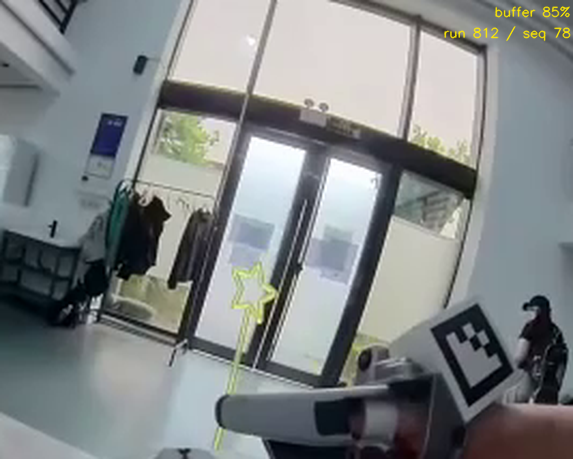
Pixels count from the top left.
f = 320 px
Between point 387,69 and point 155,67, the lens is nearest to point 155,67.
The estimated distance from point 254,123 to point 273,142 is 0.3 m.
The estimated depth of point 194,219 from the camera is 2.8 m.
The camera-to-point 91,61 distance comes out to 3.0 m.
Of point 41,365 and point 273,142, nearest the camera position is point 41,365.
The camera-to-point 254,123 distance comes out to 3.4 m.
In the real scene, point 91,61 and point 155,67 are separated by 0.8 m, point to point.
